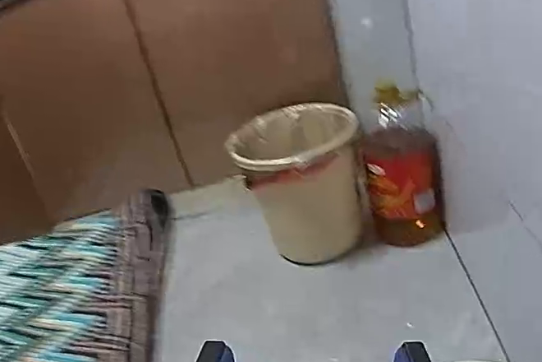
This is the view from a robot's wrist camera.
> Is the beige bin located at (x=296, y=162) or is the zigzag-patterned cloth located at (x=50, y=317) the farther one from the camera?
beige bin
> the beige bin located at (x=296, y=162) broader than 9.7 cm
Yep
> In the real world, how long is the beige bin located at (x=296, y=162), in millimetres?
357
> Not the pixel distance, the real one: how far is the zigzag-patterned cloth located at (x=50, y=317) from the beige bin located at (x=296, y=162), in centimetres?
62.5
